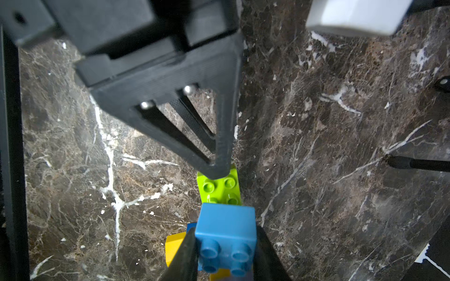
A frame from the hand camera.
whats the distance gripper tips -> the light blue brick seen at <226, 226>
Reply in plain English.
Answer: Measured at the fingertips, my distance to the light blue brick seen at <226, 226> is 16 millimetres.
